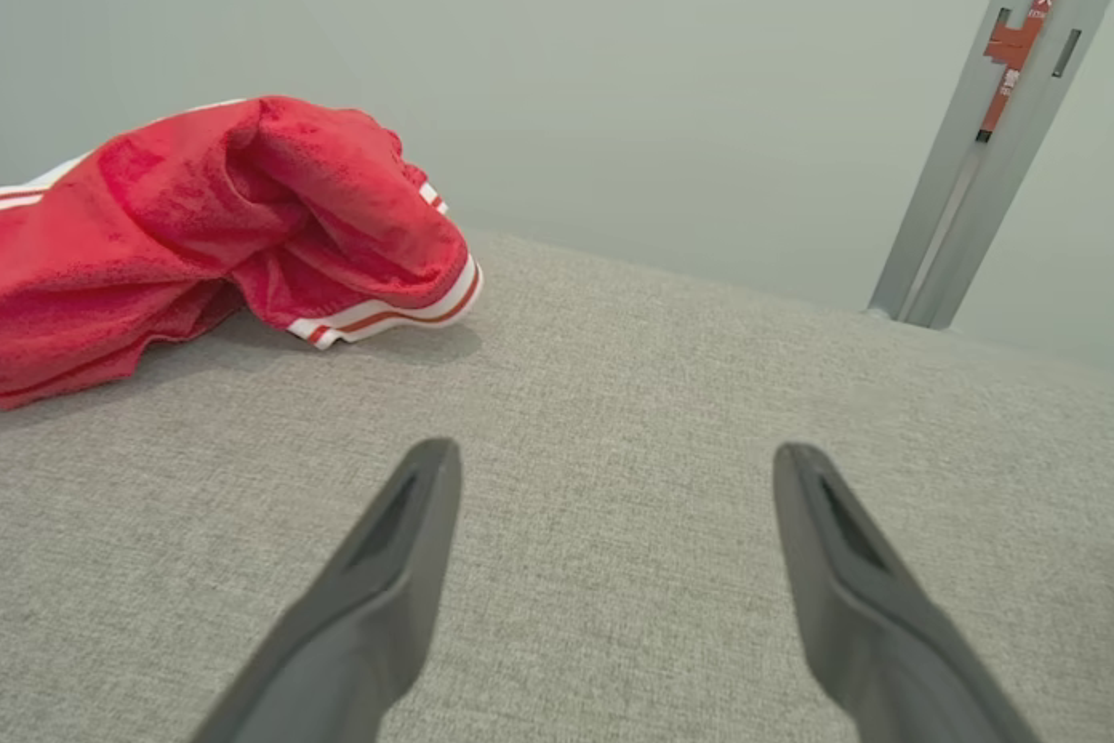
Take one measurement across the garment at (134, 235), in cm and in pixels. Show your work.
Actual span: about 6.9 cm
Endpoints: (116, 136), (154, 339)
Apparent span = sqrt((154 - 116)^2 + (339 - 136)^2) = 207 px
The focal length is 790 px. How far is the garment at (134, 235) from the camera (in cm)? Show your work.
Depth = focal length * actual span / apparent span = 790 * 6.9 / 207 = 26.3 cm
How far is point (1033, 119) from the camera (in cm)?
61.8
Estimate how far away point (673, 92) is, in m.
0.654
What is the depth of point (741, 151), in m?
0.673
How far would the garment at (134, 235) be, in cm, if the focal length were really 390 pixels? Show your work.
Depth = focal length * actual span / apparent span = 390 * 6.9 / 207 = 13.0 cm
